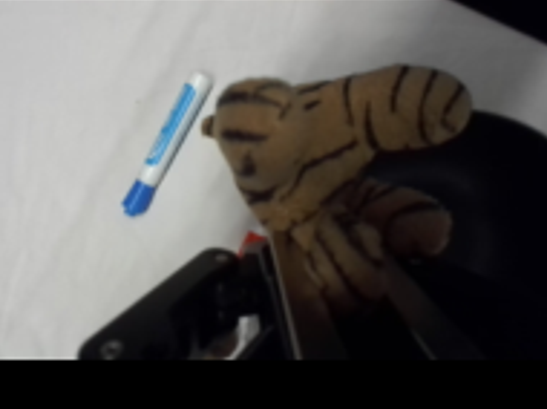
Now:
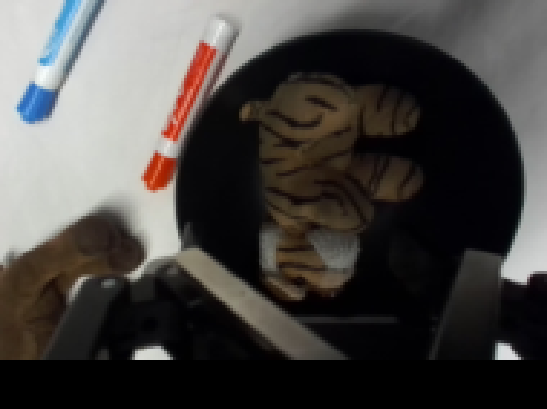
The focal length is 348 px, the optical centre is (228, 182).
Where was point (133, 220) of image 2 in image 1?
hidden
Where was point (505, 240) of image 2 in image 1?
out of view
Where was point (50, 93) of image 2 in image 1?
[151, 188]
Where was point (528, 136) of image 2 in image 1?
out of view
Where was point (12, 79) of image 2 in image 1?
[115, 179]
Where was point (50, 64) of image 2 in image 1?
[156, 163]
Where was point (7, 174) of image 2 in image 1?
[102, 266]
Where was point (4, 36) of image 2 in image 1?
[111, 145]
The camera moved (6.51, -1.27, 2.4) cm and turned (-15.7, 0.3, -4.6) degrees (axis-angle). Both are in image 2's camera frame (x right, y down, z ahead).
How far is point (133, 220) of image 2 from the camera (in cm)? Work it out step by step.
In image 1: hidden, so can't triangulate
Estimated depth ≈ 26.7 cm
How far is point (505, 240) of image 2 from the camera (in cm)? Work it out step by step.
In image 1: out of view, so can't triangulate
Estimated depth ≈ 17.7 cm
